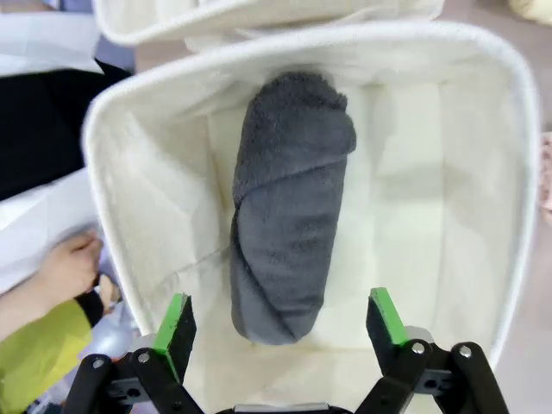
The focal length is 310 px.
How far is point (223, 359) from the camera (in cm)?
28.0
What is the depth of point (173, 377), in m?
0.083
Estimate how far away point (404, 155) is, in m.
0.231
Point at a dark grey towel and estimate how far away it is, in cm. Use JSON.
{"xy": [289, 208], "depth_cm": 19.8}
